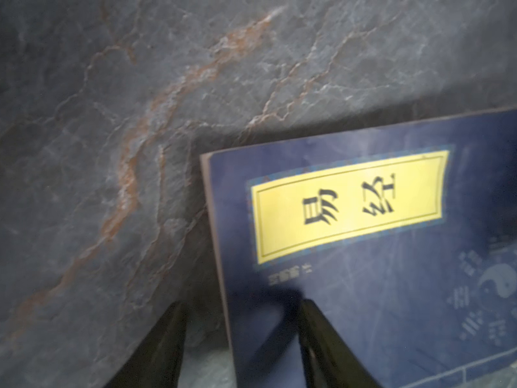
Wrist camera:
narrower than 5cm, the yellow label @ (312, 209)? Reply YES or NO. YES.
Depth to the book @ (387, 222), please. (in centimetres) 9.8cm.
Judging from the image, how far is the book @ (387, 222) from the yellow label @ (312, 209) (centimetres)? 3.8cm.
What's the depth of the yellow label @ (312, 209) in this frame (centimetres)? 9.0cm.
